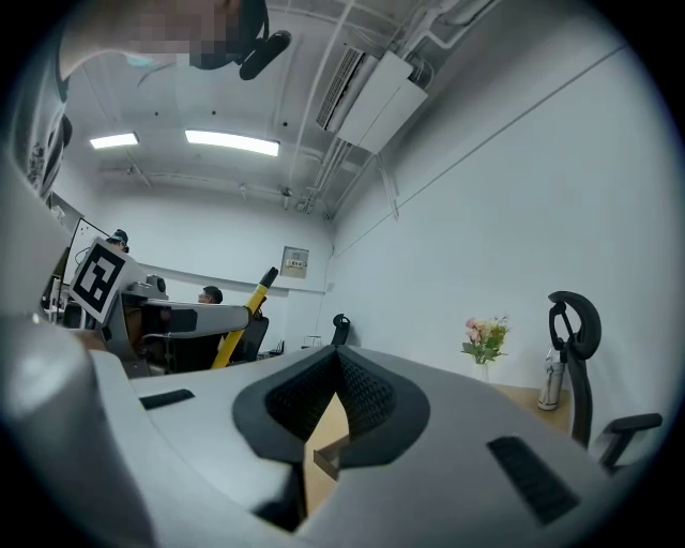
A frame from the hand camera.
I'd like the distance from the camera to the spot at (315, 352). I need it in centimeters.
I'd say 9.5 cm.
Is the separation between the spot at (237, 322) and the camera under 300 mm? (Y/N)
Y
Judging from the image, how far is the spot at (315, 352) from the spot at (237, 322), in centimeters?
About 9.9 cm, straight-line.
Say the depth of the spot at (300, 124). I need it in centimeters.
The camera is 172.9 cm from the spot at (300, 124).
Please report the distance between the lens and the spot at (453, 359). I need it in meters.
About 0.788 m from the camera.
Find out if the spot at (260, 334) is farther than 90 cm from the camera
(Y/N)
Y
